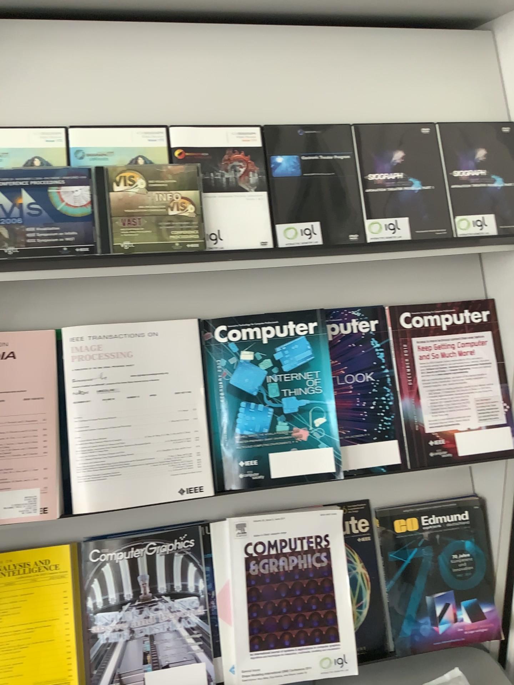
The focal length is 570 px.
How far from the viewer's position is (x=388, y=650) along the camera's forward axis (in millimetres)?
1050

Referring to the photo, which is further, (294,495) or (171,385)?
(294,495)

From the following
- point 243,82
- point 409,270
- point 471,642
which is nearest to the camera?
point 243,82

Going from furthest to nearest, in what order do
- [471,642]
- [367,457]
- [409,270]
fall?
[471,642] > [409,270] > [367,457]

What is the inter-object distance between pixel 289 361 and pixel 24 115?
1.73ft

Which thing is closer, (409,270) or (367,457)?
(367,457)

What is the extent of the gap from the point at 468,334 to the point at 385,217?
292 millimetres

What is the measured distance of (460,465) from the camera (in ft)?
3.54

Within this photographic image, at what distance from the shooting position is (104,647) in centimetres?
94

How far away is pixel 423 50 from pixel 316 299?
1.44 feet

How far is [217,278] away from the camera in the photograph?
0.96m

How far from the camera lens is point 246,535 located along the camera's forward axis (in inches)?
39.5

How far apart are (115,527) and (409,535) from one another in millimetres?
537

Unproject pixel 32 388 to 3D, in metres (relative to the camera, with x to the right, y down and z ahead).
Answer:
(-0.33, 0.08, 0.85)

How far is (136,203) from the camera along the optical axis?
30.6 inches

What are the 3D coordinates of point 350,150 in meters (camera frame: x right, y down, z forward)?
(0.14, -0.28, 0.86)

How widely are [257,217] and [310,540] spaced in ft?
1.92

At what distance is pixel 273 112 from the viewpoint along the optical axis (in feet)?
2.83

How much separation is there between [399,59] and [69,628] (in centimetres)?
107

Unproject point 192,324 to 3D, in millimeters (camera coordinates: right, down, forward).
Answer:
(-101, -18, 913)

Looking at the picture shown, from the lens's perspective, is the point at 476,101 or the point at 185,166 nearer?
the point at 185,166

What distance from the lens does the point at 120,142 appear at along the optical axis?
2.61 feet

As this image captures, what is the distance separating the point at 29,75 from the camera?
81 centimetres
